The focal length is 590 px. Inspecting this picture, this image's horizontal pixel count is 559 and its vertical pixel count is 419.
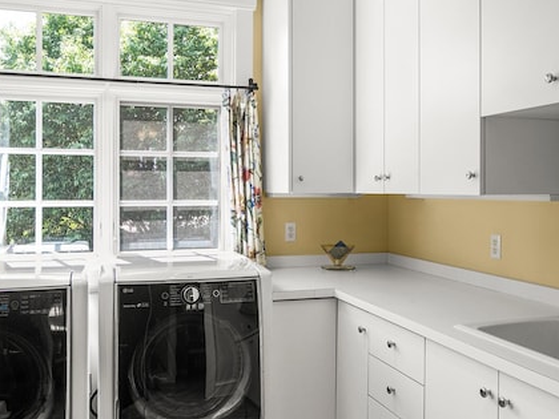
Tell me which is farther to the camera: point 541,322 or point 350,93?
point 350,93

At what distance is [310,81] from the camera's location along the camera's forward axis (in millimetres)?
3038

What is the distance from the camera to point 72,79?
303cm

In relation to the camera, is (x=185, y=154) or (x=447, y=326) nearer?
(x=447, y=326)

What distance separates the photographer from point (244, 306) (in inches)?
96.6

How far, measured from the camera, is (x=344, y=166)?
10.1ft

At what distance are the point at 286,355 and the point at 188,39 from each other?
182 cm

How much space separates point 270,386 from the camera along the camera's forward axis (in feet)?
8.14

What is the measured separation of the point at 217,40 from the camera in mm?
3369

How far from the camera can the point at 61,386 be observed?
7.26 ft

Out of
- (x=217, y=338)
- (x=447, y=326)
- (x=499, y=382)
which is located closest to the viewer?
(x=499, y=382)

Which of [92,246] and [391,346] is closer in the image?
[391,346]

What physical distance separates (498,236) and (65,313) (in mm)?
1855

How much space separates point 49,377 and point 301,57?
189cm

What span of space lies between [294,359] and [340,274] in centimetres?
64

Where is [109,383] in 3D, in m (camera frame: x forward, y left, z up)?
(2.30, 0.66, -0.68)

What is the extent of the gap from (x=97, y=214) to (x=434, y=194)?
176 cm

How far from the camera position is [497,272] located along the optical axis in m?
2.66

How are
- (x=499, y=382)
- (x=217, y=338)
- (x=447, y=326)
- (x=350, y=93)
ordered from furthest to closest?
(x=350, y=93) > (x=217, y=338) > (x=447, y=326) > (x=499, y=382)

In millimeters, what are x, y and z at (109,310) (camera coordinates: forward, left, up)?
(2306, 662, -395)

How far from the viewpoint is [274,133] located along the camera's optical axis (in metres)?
3.19

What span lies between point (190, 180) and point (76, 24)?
1.01m

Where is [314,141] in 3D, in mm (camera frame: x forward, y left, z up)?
(3037, -181, 349)
